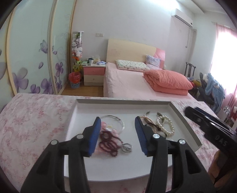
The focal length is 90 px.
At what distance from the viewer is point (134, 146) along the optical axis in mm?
181

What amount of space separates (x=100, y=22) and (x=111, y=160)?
2.238m

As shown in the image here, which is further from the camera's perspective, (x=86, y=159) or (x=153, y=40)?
(x=153, y=40)

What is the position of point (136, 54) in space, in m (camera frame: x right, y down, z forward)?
(0.426, -0.998, 1.929)

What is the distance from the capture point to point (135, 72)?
5.313 ft

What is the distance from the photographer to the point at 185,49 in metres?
2.003

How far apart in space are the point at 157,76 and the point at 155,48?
4.367 feet

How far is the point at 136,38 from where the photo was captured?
1791 millimetres

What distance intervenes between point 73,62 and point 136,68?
137.1 centimetres

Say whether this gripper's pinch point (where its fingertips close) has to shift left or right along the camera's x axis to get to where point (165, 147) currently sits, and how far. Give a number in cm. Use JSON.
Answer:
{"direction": "right", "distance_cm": 3.8}

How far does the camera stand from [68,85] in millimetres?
1835

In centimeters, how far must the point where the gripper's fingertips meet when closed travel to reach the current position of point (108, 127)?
8.5

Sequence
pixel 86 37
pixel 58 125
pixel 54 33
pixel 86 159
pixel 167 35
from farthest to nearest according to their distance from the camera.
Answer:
pixel 167 35 > pixel 86 37 > pixel 54 33 > pixel 58 125 > pixel 86 159

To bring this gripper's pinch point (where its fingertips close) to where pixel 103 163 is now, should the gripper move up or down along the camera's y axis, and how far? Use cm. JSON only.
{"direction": "down", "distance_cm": 9.3}

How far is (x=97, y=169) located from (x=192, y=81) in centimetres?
256.4

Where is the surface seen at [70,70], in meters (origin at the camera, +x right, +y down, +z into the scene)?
(-1.131, -0.643, 1.909)

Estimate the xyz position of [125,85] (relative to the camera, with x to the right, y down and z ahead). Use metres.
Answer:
(0.086, -0.151, 1.150)

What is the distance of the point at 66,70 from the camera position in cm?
172.9

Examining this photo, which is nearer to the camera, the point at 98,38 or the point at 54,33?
the point at 54,33

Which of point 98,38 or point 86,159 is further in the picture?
point 98,38

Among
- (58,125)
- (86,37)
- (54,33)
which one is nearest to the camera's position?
(58,125)

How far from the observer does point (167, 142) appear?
0.223ft

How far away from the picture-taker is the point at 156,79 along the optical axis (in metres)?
1.107

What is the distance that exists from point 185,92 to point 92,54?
2006mm

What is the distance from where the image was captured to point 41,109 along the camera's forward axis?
220 mm

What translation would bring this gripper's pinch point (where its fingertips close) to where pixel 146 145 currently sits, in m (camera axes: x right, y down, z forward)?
(0.024, 0.007, -0.062)

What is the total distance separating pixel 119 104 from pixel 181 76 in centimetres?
134.0
